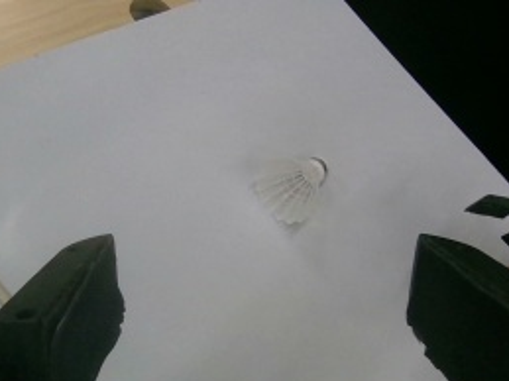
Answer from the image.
Query: I'm curious how wide the white shuttlecock @ (287, 187) is.
Result: 7.1 centimeters
Query: what depth is the white shuttlecock @ (287, 187) at
Result: 43.0 centimeters
